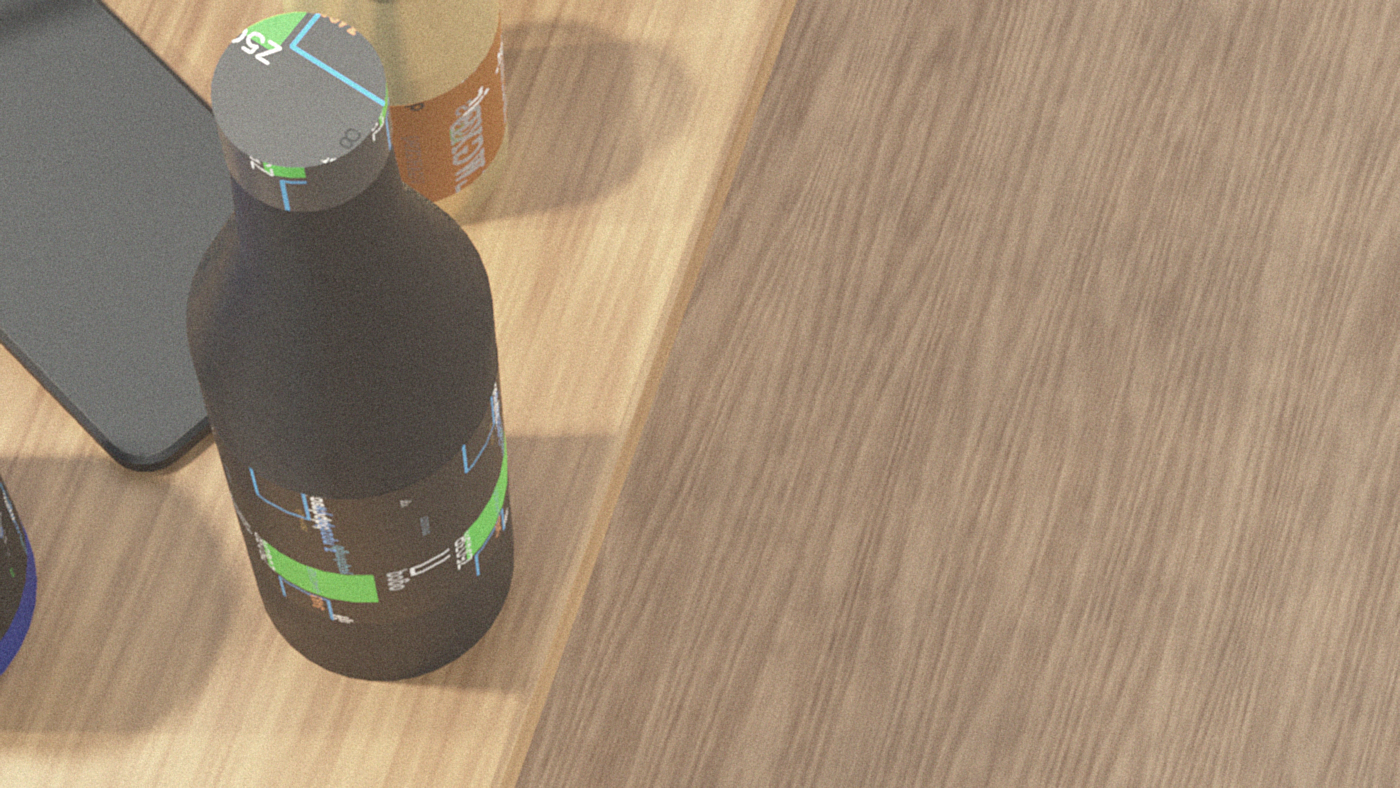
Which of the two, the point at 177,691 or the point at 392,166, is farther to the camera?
the point at 177,691

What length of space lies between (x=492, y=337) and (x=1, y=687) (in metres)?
0.180

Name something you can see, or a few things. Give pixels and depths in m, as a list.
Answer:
- bottle (349, 366): 0.656 m

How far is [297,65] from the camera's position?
601mm

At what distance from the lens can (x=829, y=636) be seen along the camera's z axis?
63.60 inches

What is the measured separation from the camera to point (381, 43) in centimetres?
76.7

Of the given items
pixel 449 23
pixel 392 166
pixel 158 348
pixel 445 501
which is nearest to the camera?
pixel 392 166

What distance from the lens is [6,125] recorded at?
844mm

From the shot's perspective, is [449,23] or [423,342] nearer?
[423,342]

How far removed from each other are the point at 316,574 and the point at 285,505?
0.123 ft

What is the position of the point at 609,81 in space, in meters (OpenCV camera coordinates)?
(-0.022, -0.077, 0.862)

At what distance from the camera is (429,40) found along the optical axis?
77.0cm

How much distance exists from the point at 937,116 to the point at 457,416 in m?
1.060

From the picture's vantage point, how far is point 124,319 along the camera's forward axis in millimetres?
825

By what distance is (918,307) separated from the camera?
1.681 meters

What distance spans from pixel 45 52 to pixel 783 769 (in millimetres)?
805

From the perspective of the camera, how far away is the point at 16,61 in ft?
2.792

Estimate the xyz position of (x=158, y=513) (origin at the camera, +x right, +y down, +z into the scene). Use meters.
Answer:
(-0.126, 0.028, 0.815)
